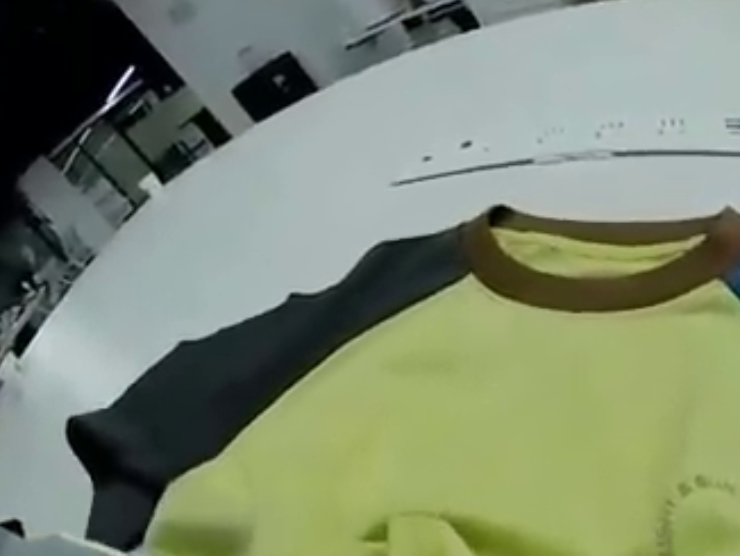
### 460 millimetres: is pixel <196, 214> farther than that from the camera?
yes

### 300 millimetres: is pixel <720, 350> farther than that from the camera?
no

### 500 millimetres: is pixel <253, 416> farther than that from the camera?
no

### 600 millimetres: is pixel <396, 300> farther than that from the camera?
no

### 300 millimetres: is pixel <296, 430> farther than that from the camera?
no

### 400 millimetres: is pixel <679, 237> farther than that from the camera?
no

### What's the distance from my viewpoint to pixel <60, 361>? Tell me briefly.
Somewhere near 736 millimetres.

